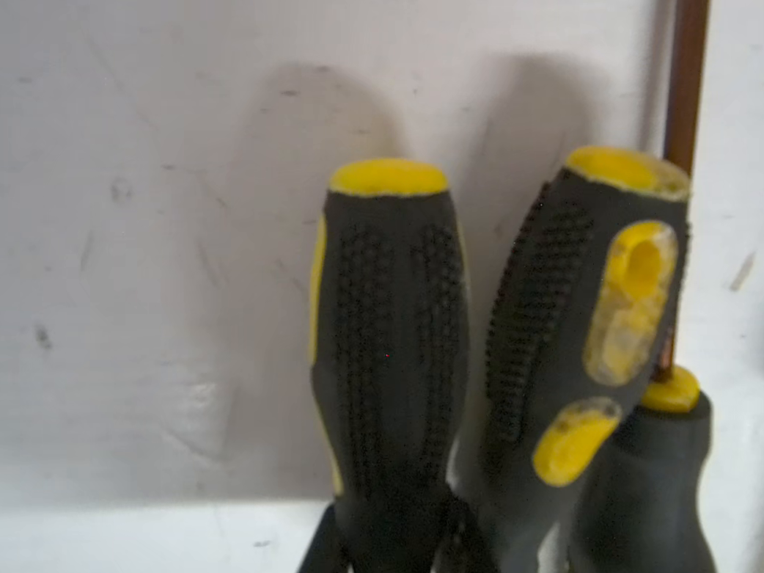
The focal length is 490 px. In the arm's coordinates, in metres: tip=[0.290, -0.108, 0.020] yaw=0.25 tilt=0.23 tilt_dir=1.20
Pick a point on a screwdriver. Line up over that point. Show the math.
Screwdriver: at (389, 328)
Spot straight below the gripper: (392, 519)
Offset right in the picture: about -0.003 m
Offset up in the picture: about 0.046 m
Picture right, in the arm's axes = (cos(yaw), sin(yaw)) = (cos(0.25), sin(0.25)) = (0.969, 0.247)
Picture up, in the arm's axes = (-sin(yaw), cos(yaw)) = (-0.247, 0.969)
Move = offset right * picture right + offset up * picture up = -0.003 * (0.969, 0.247) + 0.046 * (-0.247, 0.969) = (-0.014, 0.044) m
New position = tip + move = (0.290, -0.108) + (-0.014, 0.044) = (0.276, -0.064) m
Length of the move = sqrt((-0.014)^2 + 0.044^2) = 0.046 m
Lined up before moving (within 0.02 m)? 0.046 >= 0.02, so no
